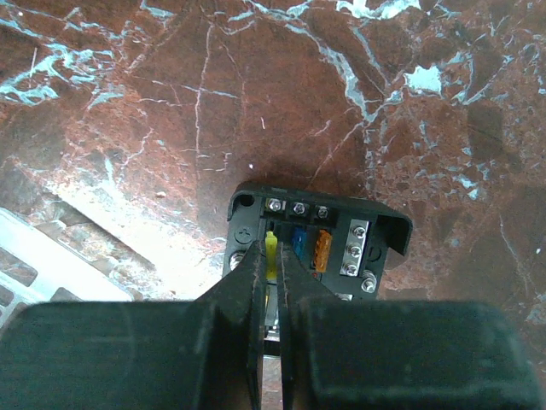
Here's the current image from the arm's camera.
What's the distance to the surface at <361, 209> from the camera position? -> 15.8 cm.
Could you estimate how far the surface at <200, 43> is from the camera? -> 16.6 cm.
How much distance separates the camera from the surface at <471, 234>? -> 19.4 cm.
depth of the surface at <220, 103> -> 17.3 cm.
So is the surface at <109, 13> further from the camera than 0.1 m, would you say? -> Yes.
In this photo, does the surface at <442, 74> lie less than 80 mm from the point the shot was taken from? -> No.
